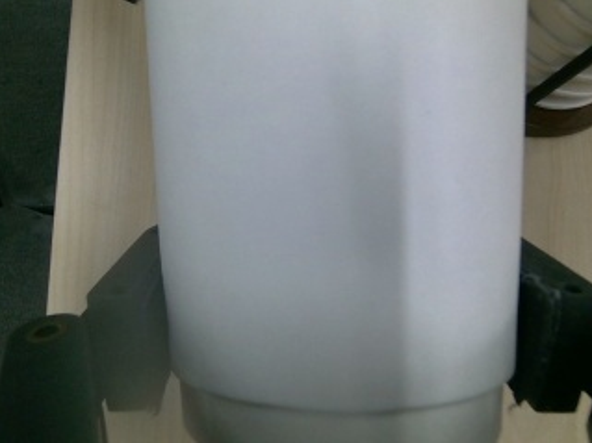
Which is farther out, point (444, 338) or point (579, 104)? Point (579, 104)
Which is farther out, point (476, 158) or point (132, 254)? Point (132, 254)
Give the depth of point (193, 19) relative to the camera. 6 cm
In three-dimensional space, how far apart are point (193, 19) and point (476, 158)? 5 cm
